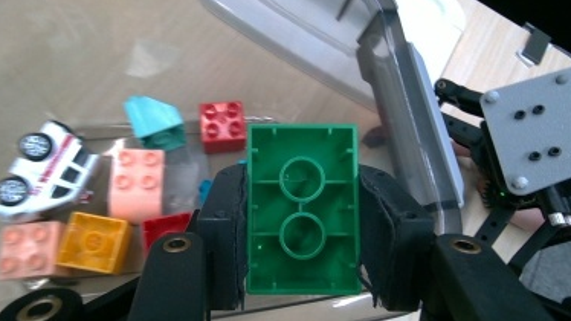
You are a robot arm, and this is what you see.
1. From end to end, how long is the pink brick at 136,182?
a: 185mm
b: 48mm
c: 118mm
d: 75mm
b
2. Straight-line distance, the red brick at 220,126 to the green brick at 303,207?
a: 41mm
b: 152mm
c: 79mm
b
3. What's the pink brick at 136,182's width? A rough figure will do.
33mm
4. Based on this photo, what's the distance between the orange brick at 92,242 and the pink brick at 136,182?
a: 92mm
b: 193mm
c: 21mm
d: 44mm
d
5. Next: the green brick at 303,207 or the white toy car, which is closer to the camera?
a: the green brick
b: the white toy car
a
